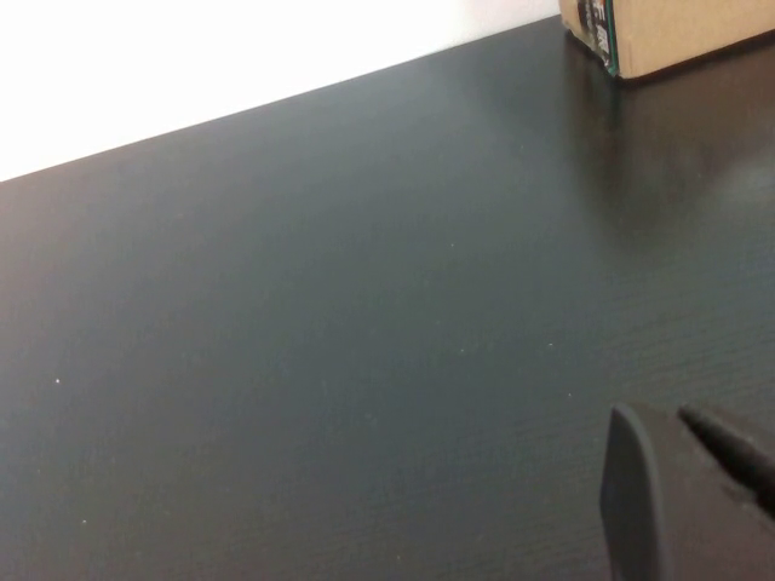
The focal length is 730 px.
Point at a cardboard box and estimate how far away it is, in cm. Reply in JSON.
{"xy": [672, 29], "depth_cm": 42.3}
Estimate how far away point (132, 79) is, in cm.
56.6
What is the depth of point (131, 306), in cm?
42.9
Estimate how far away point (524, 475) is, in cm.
27.4
